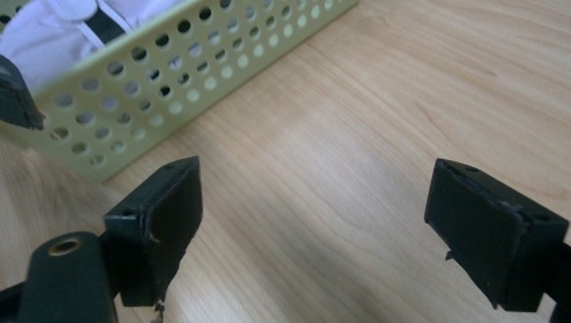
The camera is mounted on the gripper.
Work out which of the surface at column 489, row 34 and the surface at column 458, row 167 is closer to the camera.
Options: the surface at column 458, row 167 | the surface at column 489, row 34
the surface at column 458, row 167
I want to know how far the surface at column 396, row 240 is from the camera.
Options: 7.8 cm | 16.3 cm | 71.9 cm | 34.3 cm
16.3 cm
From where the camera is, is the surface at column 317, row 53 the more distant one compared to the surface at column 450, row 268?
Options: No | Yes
Yes
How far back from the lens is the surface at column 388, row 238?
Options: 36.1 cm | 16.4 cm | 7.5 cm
16.4 cm
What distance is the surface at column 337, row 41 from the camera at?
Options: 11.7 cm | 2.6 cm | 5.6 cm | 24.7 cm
24.7 cm
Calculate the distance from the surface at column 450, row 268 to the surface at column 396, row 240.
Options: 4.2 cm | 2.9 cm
2.9 cm
